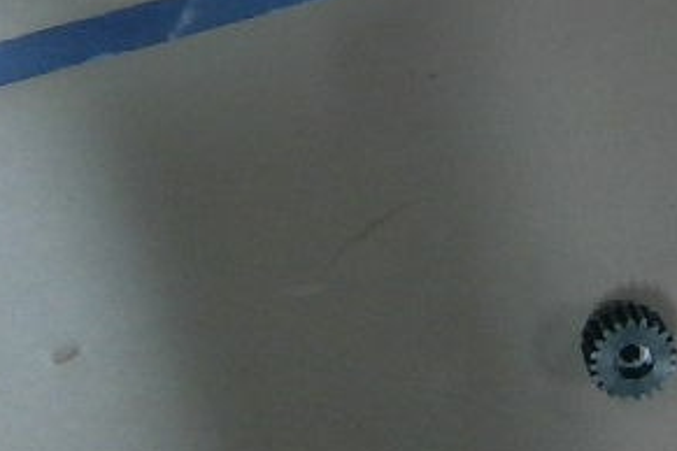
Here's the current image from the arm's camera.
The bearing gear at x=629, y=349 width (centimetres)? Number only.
2.2

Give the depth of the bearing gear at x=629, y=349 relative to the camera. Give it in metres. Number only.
0.263

